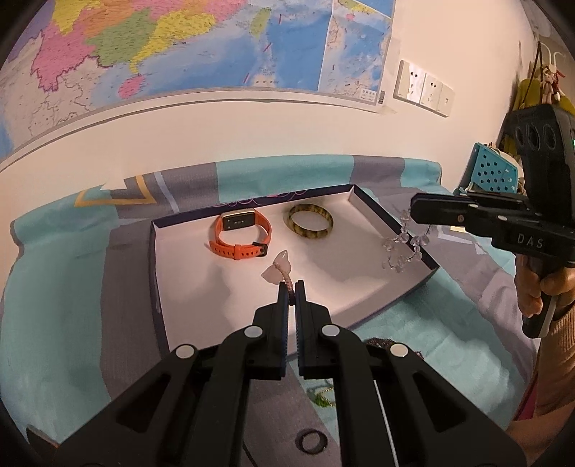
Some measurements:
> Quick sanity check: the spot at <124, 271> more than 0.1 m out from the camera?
yes
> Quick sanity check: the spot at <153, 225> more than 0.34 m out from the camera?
no
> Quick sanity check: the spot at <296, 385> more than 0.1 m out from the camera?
yes
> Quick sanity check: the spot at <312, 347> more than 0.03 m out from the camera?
yes
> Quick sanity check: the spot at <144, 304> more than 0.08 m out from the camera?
yes
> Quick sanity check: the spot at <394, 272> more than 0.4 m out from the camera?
no
